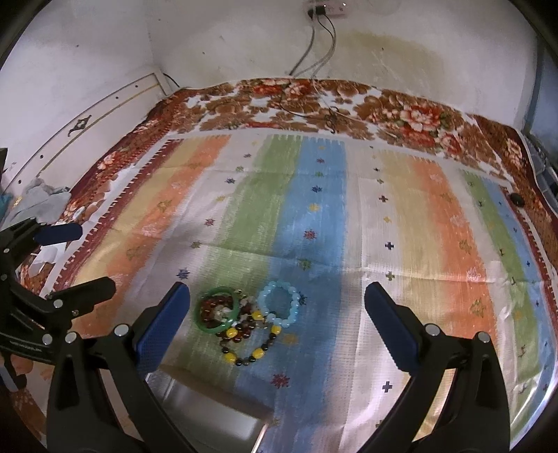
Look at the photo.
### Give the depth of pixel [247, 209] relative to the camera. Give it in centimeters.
41.0

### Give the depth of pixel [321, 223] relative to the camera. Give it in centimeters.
37.4

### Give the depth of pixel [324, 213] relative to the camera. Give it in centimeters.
39.0

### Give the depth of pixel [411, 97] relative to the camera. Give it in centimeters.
65.5

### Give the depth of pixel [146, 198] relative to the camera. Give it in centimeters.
45.9

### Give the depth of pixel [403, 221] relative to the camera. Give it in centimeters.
36.5

